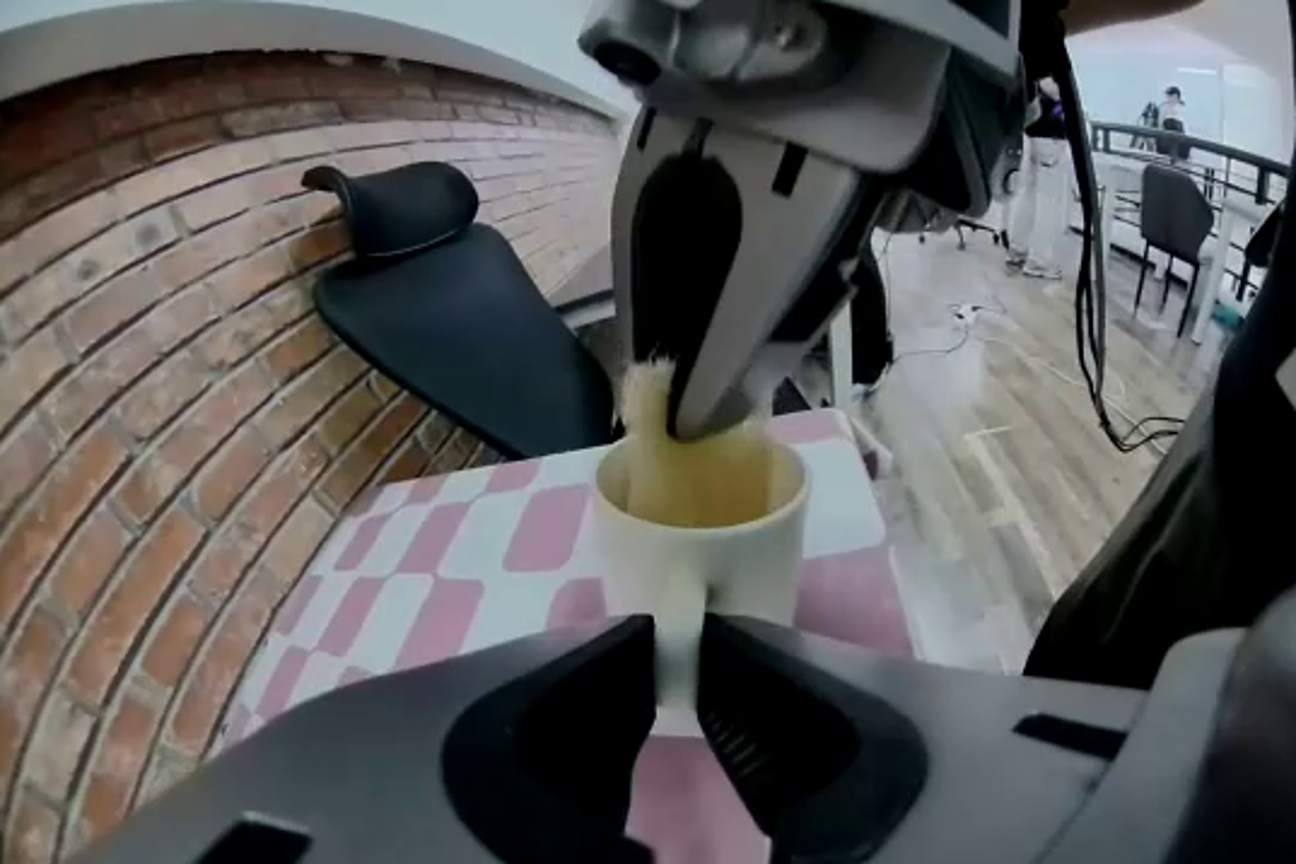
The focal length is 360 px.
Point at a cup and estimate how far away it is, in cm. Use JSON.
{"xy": [672, 575], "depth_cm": 11.4}
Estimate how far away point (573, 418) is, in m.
0.639
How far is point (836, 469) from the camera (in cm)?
24.1
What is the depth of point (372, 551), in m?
0.328
